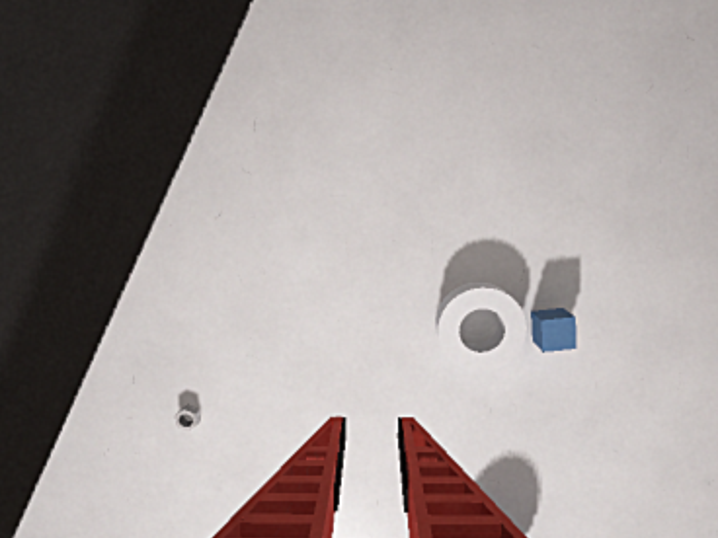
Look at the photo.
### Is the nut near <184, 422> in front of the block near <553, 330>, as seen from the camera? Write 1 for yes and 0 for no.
0

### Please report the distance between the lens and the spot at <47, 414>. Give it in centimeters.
89.8 centimeters

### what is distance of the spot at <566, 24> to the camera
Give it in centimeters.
29.2 centimeters

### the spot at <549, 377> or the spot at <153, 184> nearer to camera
the spot at <549, 377>

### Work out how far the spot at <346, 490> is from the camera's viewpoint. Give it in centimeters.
36.3 centimeters

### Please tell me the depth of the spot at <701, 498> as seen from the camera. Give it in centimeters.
34.6 centimeters

